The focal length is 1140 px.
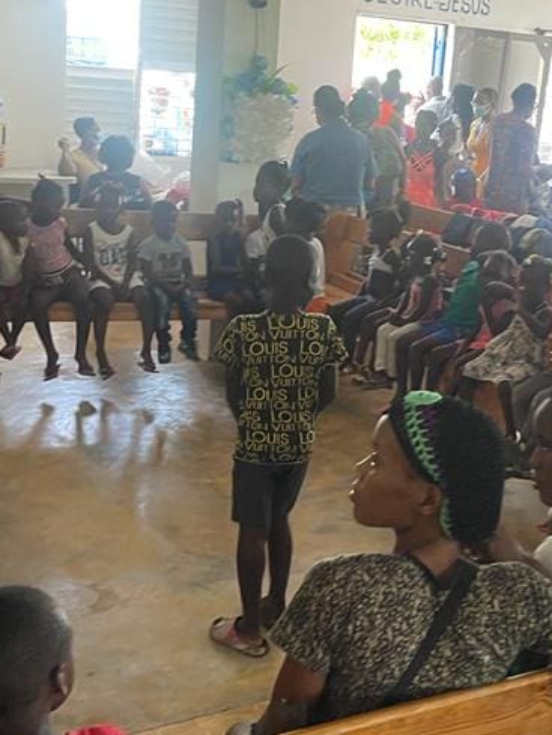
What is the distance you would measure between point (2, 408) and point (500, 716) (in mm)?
4517

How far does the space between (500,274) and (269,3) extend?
2806mm

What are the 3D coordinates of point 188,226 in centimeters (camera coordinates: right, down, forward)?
(-55, -90, 729)

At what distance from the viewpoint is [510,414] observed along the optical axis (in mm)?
5426

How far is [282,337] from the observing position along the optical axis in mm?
3454

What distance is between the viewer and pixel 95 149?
9801 millimetres

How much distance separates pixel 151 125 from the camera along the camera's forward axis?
1158cm

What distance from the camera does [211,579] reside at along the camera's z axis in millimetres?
4230

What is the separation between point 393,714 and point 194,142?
6.46 m

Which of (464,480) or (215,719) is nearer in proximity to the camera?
(464,480)

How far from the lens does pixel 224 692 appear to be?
3.45 metres

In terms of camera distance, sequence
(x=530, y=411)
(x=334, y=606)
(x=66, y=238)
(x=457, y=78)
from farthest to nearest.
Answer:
(x=457, y=78), (x=66, y=238), (x=530, y=411), (x=334, y=606)

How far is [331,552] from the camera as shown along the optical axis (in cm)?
457

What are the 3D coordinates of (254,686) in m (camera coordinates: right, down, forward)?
(-0.06, 0.98, 3.50)

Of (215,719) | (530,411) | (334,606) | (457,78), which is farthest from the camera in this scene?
(457,78)

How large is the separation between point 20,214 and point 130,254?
67 centimetres

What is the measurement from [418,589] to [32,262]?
15.6ft

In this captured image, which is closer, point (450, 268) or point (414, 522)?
point (414, 522)

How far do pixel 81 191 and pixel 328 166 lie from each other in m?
1.60

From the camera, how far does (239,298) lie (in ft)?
22.4

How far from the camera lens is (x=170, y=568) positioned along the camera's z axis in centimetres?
429

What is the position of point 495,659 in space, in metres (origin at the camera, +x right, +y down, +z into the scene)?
(0.37, 0.50, 1.91)

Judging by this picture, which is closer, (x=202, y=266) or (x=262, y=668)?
(x=262, y=668)
